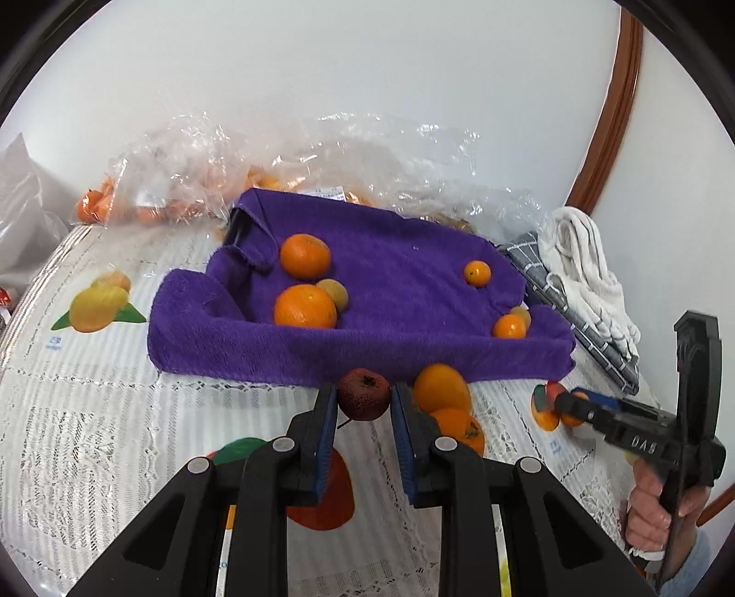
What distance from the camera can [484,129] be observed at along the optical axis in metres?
0.383

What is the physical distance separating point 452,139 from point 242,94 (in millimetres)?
295

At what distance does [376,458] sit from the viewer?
0.458 ft

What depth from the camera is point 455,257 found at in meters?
0.343

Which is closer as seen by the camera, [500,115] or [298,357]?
[298,357]

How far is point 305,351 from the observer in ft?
0.472

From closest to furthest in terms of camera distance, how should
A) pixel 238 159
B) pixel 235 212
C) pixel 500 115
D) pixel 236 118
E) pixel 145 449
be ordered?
pixel 145 449, pixel 235 212, pixel 238 159, pixel 236 118, pixel 500 115

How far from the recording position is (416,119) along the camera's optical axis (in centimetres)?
35.0

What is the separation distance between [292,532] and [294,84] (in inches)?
17.66

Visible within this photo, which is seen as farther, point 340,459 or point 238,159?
point 238,159

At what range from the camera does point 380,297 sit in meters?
0.239

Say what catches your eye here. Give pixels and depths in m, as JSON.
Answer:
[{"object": "purple towel", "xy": [404, 294], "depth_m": 0.255}, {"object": "dark red fruit", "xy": [364, 395], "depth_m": 0.112}]

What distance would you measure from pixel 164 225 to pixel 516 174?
0.604 m

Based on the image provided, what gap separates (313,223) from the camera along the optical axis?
292mm

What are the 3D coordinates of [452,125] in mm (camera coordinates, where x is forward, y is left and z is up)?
(368, -147, 319)

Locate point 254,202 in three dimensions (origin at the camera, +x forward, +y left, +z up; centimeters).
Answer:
(24.4, 10.6, 11.3)

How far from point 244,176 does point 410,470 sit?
0.294 meters

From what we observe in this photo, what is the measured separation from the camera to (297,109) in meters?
0.298
